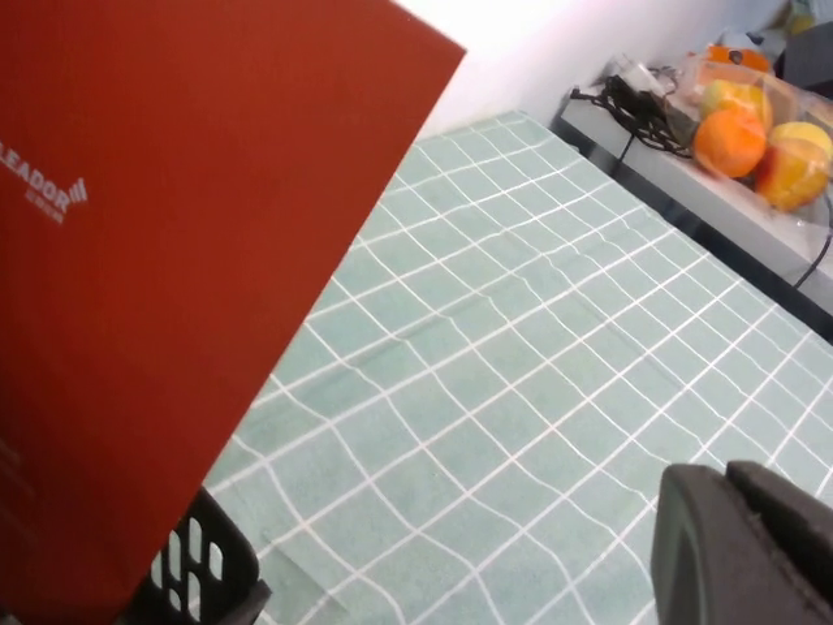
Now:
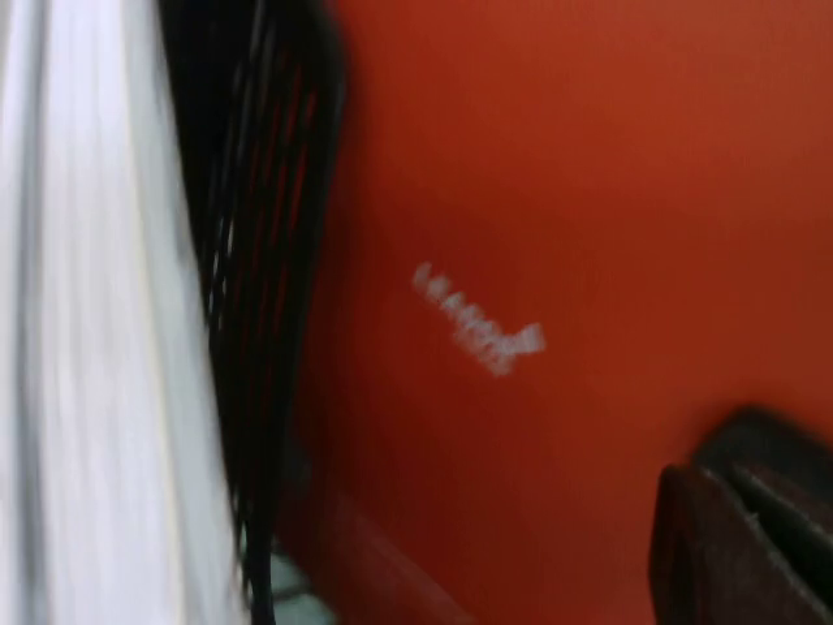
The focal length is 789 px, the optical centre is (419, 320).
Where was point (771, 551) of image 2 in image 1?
on the gripper
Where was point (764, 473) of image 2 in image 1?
on the gripper
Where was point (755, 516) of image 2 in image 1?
on the gripper
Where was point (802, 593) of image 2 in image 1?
on the gripper
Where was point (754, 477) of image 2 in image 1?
on the gripper
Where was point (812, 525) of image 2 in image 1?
on the gripper
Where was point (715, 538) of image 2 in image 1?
on the gripper
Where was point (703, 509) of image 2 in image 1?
on the gripper
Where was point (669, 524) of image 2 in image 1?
on the gripper
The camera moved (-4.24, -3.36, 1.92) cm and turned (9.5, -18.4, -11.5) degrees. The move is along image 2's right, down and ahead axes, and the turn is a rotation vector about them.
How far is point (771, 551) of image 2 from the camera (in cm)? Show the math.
In image 1: it moves with the camera, so can't triangulate
Depth by eye ≈ 8.9 cm
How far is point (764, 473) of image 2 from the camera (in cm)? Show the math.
In image 1: it moves with the camera, so can't triangulate
Depth by eye ≈ 11.1 cm
